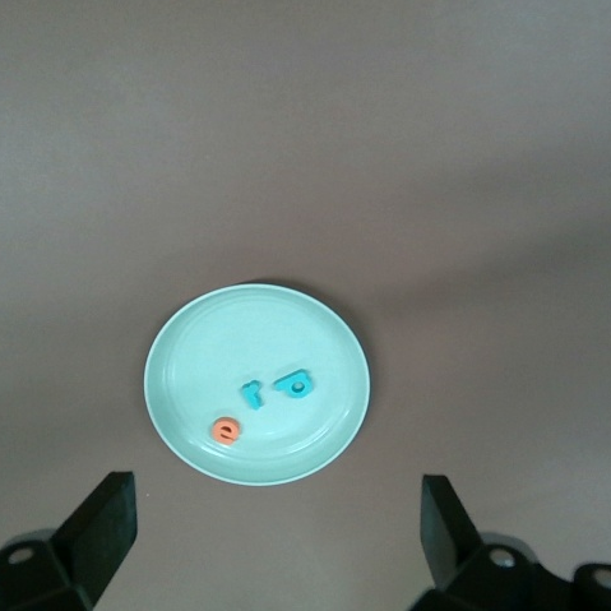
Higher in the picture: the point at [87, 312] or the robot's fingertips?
the point at [87, 312]
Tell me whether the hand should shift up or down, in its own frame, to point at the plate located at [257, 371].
down
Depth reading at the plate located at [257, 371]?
45.2 centimetres
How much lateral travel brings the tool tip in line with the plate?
4.0 centimetres to the left
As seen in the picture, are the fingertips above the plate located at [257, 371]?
no
